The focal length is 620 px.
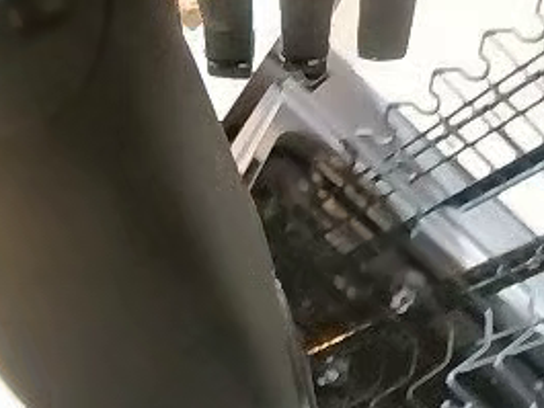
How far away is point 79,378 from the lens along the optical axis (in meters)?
0.075

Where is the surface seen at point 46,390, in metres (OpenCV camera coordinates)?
(-0.028, 0.023, 0.076)

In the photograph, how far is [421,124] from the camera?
0.481m

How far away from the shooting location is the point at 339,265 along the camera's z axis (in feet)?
1.556

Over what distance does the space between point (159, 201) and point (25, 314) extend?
0.063 feet

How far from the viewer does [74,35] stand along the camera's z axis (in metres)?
0.052

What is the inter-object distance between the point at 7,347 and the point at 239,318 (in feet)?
0.095

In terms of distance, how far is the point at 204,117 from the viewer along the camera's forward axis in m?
0.073

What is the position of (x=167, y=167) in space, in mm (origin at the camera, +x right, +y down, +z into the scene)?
(-11, -4, 65)

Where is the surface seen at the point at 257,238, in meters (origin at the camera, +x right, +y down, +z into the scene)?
(-0.002, 0.005, 0.090)

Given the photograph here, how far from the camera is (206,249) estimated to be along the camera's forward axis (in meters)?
0.075

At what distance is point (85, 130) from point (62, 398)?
0.039m

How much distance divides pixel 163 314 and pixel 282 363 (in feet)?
0.101

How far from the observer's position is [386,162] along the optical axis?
18.52 inches

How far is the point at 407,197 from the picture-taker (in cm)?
47.5

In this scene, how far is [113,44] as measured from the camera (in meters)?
0.055

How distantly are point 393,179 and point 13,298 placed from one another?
1.394ft

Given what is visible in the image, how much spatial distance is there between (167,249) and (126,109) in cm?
1.8
